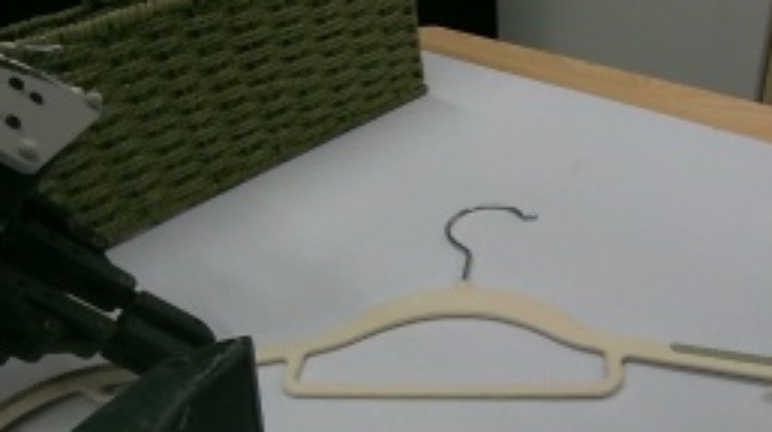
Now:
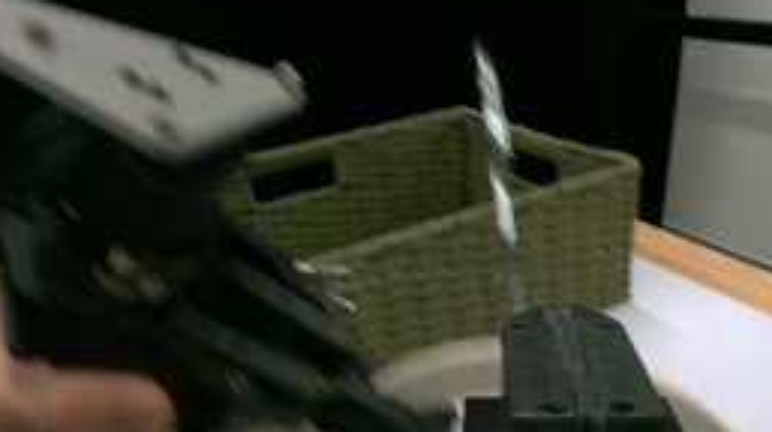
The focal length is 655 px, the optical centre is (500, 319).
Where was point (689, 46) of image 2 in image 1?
out of view
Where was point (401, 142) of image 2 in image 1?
out of view
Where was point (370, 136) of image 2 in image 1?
out of view
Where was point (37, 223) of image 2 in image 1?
out of view
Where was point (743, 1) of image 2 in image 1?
out of view
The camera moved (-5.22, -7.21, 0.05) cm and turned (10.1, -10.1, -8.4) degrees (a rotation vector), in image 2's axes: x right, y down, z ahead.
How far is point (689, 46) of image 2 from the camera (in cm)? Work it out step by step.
In image 1: out of view, so can't triangulate
Depth by eye ≈ 162.0 cm
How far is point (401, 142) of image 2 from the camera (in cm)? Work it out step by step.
In image 1: out of view, so can't triangulate
Depth by eye ≈ 65.0 cm
